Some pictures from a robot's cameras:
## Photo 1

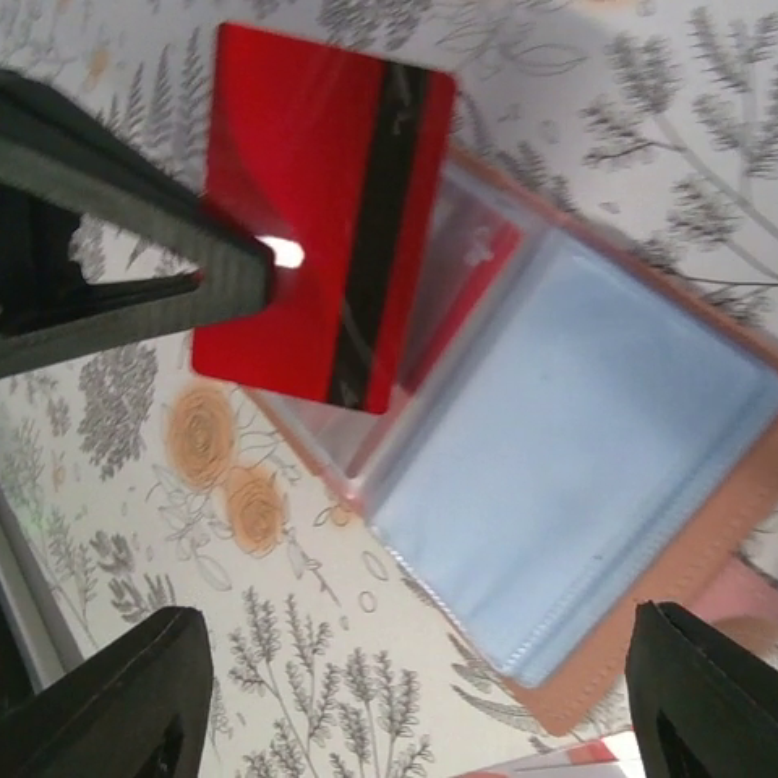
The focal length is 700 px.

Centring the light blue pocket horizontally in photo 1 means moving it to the left.
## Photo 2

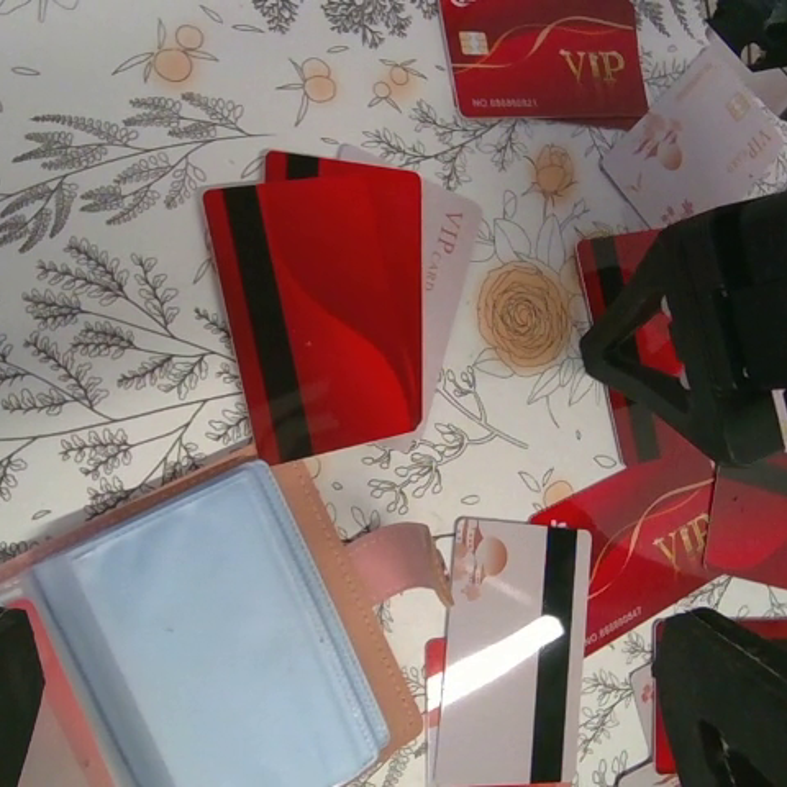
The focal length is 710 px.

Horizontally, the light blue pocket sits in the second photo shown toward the left.
